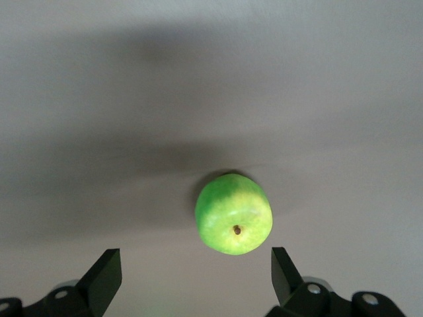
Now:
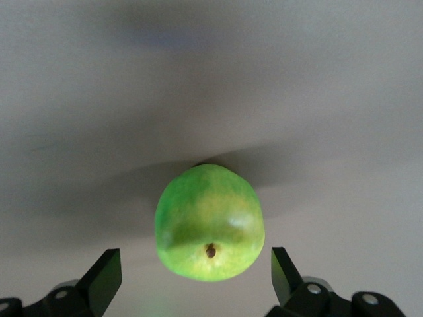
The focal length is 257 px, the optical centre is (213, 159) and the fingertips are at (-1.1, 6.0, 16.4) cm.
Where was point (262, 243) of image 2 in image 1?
[270, 227]
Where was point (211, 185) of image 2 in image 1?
[239, 185]
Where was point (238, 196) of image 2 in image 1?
[257, 193]
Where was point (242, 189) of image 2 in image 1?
[258, 190]
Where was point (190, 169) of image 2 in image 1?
[220, 176]
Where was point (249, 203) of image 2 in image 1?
[263, 198]
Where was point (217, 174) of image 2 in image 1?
[241, 179]
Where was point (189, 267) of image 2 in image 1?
[222, 241]
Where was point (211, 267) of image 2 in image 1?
[236, 242]
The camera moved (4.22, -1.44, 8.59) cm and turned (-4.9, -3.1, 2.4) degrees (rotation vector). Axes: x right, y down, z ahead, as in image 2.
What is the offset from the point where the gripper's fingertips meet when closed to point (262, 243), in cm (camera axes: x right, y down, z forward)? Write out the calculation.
Same point in image 1: (270, 227)
Lens distortion: small
Without the rotation = (270, 227) rotated by (4.9, 3.1, -2.4) degrees = (286, 202)
Parallax in y = 202 − 243 = -41 px
Pixels from centre = 202 − 159 = 43 px
Depth = (focal length × move down − pixels from centre × move ahead) ÷ parallax = (257 × (-1.44) − 43 × 8.59) ÷ (-41) = (-370.08 − 369.37) ÷ (-41) = -739.45 ÷ (-41) = 18.0 cm
Right of the camera = (x − centre x) × depth ÷ focal length = (262 − 213) × 18.0 ÷ 257 = 3.4 cm
Down from the camera = (y − centre y) × depth ÷ focal length = (243 − 159) × 18.0 ÷ 257 = 5.9 cm
From the fingertips = (right, down, depth) − fingertips = (3.4, 5.9, 18.0) − (-1.1, 6.0, 16.4) = (4.5, -0.1, 1.6) cm
If I closed now, would that point be between the fingertips? no
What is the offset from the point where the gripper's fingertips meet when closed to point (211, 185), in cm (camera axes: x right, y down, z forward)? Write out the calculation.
Same point in image 1: (239, 185)
Lens distortion: small
Without the rotation = (239, 185) rotated by (4.9, 3.1, -2.4) degrees = (254, 162)
Parallax in x = 254 − 211 = 43 px
Pixels from centre = 254 − 213 = 41 px
Depth = (focal length × move right − pixels from centre × move ahead) ÷ parallax = (257 × 4.22 − 41 × 8.59) ÷ 43 = (1084.54 − 352.19) ÷ 43 = 732.35 ÷ 43 = 17.0 cm
Right of the camera = (x − centre x) × depth ÷ focal length = (211 − 213) × 17.0 ÷ 257 = -0.1 cm
Down from the camera = (y − centre y) × depth ÷ focal length = (185 − 159) × 17.0 ÷ 257 = 1.7 cm
From the fingertips = (right, down, depth) − fingertips = (-0.1, 1.7, 17.0) − (-1.1, 6.0, 16.4) = (1.0, -4.3, 0.6) cm
If I closed now, would that point be between the fingertips? no
